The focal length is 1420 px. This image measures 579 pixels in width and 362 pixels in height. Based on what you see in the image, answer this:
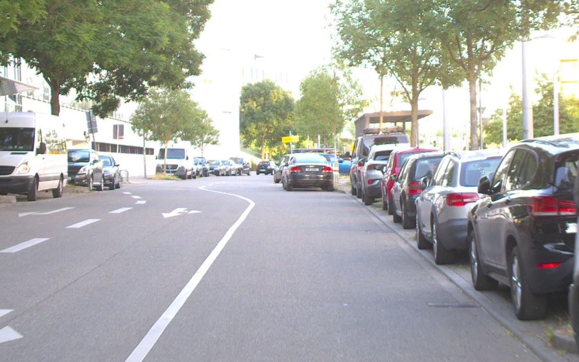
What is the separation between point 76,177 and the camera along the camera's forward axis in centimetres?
4474

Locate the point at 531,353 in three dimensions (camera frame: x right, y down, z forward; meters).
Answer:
(1.87, 1.33, 10.99)

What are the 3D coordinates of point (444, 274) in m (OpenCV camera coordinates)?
(1.93, 1.16, 17.65)

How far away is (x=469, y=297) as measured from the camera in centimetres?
1492

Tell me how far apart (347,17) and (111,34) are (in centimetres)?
603

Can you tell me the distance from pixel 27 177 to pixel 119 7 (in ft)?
18.4

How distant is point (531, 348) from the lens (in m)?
11.3

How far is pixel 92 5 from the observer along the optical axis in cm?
3283

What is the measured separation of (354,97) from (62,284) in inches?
2371

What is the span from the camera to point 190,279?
659 inches

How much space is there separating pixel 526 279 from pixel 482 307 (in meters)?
1.59

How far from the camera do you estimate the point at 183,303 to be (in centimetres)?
1430

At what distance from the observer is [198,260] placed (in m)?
19.2

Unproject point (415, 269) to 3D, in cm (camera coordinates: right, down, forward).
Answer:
(163, 113, 1825)

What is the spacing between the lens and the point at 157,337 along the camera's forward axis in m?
11.7

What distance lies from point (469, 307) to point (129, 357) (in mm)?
4587

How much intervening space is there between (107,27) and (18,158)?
18.5 ft

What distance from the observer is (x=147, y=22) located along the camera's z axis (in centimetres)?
3692
